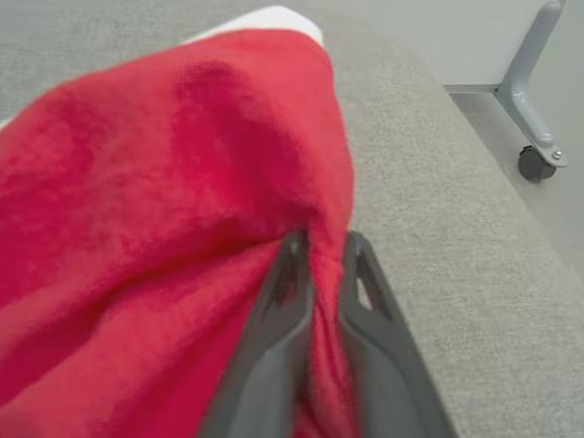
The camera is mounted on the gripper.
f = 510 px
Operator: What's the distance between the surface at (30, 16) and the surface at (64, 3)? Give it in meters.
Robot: 0.026
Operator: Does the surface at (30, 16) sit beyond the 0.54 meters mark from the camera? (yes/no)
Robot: no
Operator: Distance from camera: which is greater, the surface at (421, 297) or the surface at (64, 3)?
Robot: surface at (64, 3)
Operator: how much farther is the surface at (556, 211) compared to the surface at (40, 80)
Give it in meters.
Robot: 0.608
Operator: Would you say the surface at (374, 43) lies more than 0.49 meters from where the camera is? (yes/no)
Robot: no
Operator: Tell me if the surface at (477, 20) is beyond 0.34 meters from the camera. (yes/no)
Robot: yes
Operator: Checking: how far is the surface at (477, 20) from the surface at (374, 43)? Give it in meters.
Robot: 0.510
